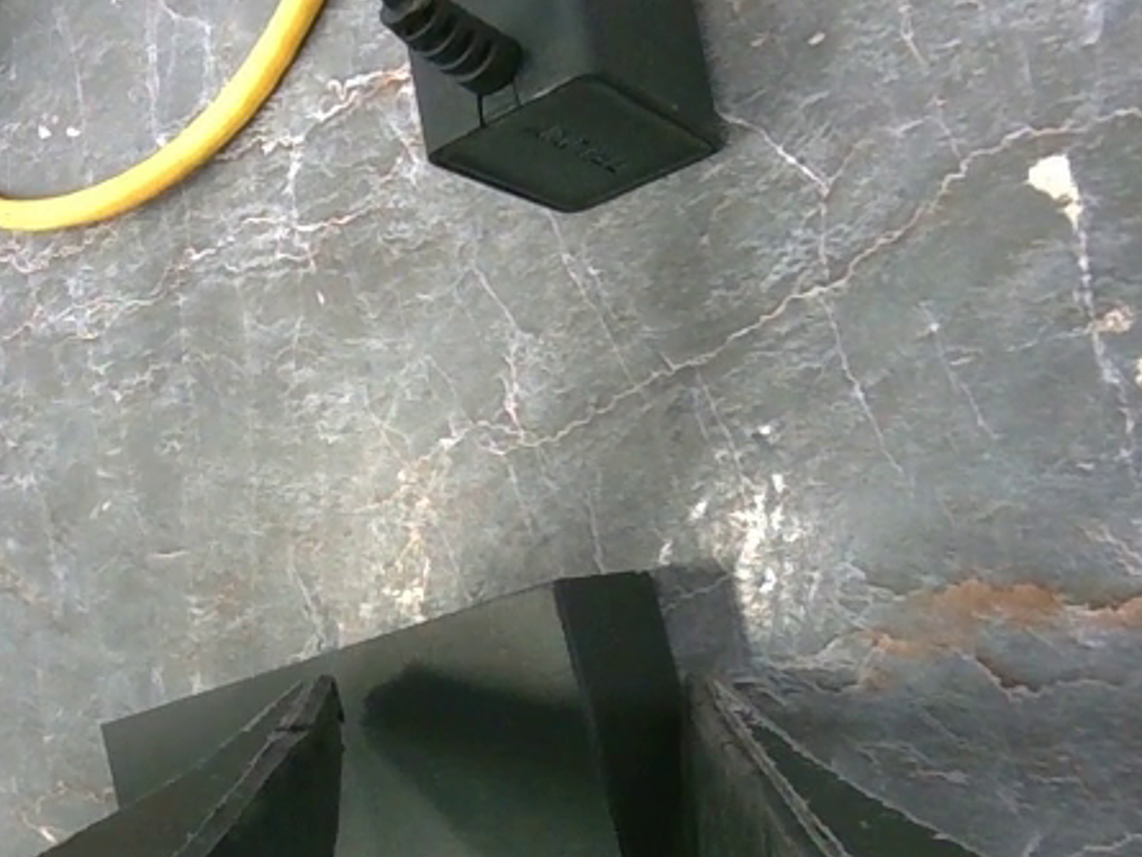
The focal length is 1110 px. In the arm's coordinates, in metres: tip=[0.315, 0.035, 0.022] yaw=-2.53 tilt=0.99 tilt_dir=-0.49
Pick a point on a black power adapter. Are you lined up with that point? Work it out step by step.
Black power adapter: pixel (553, 37)
Where the gripper would land if lowered vertically: (512, 700)
Gap right in the picture ≈ 0.018 m
Gap up in the picture ≈ 0.078 m
Picture right, in the arm's axes = (cos(yaw), sin(yaw)) = (cos(-2.53), sin(-2.53)) = (-0.819, -0.574)
Picture up, in the arm's axes = (-sin(yaw), cos(yaw)) = (0.574, -0.819)
Move = gap right × picture right + gap up × picture up = 0.018 × (-0.819, -0.574) + 0.078 × (0.574, -0.819) = (0.030, -0.074) m
Goal = tip + move = (0.315, 0.035) + (0.030, -0.074) = (0.345, -0.039) m
Distance to move = √(0.030² + (-0.074)²) = 0.080 m
Lined up (within 0.02 m)? 0.080 ≥ 0.02, so no
